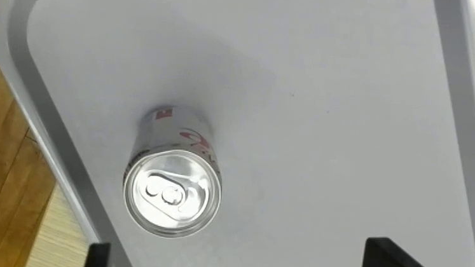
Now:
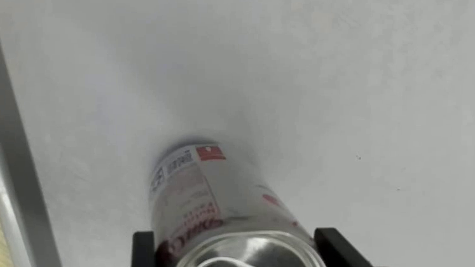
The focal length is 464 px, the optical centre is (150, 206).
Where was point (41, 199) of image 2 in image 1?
[82, 165]
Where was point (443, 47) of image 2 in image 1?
[331, 6]
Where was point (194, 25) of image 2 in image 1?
[156, 30]
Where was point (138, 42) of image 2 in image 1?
[122, 50]
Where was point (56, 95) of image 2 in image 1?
[78, 95]
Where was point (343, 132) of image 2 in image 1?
[275, 80]
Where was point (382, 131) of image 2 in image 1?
[303, 73]
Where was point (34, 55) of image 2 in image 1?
[59, 72]
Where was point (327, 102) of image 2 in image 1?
[258, 62]
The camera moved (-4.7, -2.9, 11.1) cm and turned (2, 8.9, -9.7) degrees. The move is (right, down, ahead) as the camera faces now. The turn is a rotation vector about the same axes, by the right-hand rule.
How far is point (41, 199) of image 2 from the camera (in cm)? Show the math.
Same point in image 1: (82, 165)
Lens distortion: small
With the camera's turn undone = (82, 165) rotated by (-2, -8.9, 9.7) degrees = (14, 163)
Disparity in y = 163 − 199 = -36 px
Pixels from centre = 163 − 206 = -43 px
Depth = (focal length × move down − pixels from centre × move ahead) / disparity = (464 × (-2.9) − (-43) × 11.1) / (-36) = (-1345.6 − (-477.3)) / (-36) = -868.3 / (-36) = 24.1 cm
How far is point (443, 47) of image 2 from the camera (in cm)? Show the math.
Same point in image 1: (331, 6)
Lens distortion: small
With the camera's turn undone = (331, 6) rotated by (-2, -8.9, 9.7) degrees = (278, 60)
Disparity in x = 278 − 443 = -165 px
Pixels from centre = 278 − 150 = 128 px
Depth = (focal length × move right − pixels from centre × move ahead) / disparity = (464 × (-4.7) − 128 × 11.1) / (-165) = (-2180.8 − 1420.8) / (-165) = -3601.6 / (-165) = 21.8 cm
